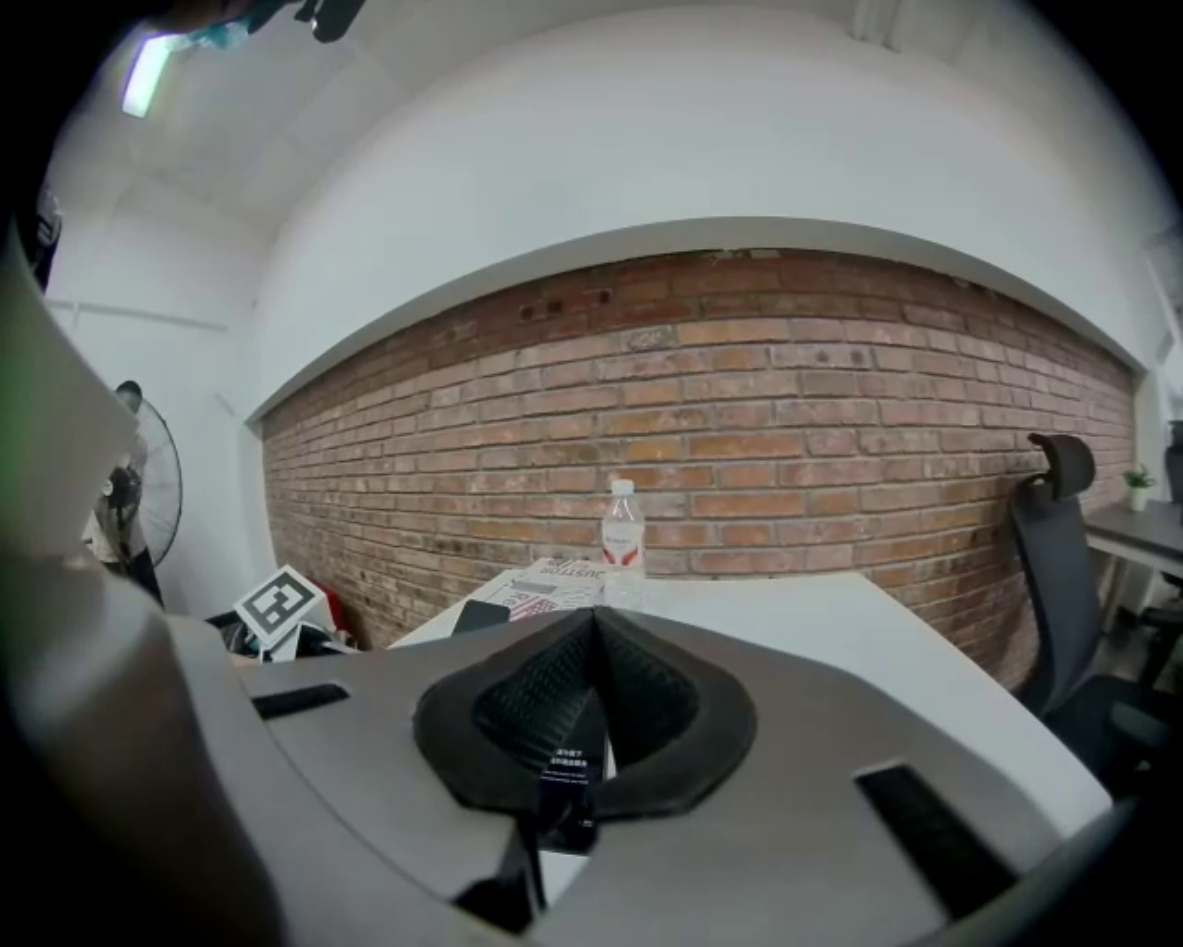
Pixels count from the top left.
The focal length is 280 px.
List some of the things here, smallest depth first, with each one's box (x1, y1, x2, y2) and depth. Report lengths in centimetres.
- black smartphone: [453, 599, 510, 634]; 23.2 cm
- clear plastic bottle: [603, 479, 645, 610]; 39.7 cm
- newspaper: [484, 559, 606, 621]; 49.4 cm

